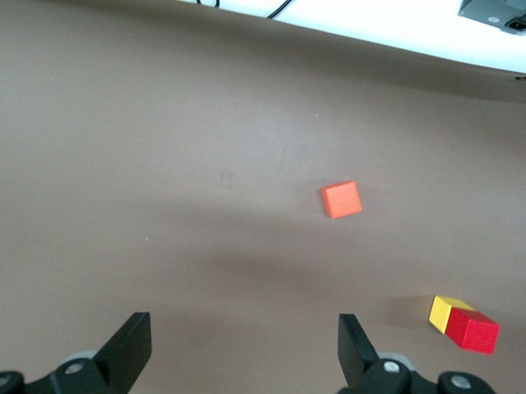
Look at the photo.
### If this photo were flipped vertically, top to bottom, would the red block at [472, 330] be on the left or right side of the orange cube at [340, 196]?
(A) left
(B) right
B

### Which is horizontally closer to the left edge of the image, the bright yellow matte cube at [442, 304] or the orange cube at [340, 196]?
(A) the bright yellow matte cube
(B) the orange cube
B

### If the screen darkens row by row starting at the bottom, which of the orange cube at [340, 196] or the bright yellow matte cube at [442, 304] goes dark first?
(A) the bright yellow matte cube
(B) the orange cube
A

